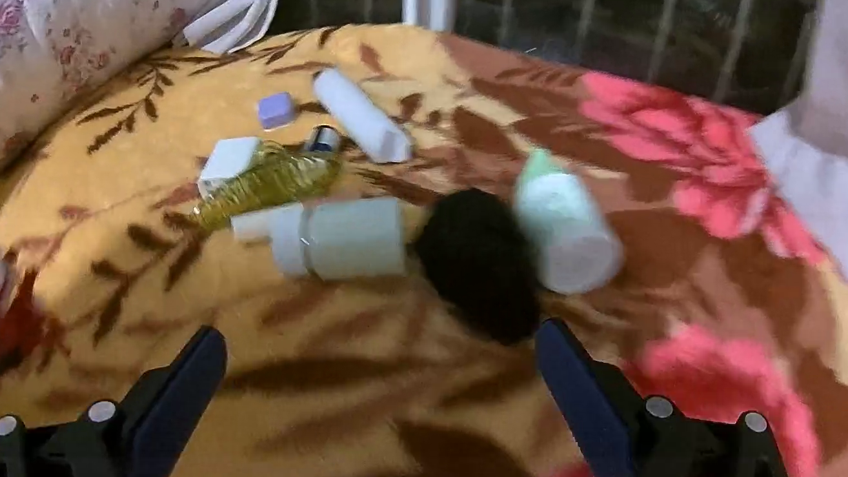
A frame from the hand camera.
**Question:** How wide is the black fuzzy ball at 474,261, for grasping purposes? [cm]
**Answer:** Best guess: 5.2 cm.

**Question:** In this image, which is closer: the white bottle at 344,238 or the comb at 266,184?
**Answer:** The white bottle, it seems.

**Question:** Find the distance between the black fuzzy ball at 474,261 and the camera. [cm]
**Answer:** Approximately 18.1 cm.

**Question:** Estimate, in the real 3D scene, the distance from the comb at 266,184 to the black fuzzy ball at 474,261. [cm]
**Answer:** Best guess: 14.5 cm.

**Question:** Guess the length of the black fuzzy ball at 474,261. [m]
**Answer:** 0.085 m, roughly.

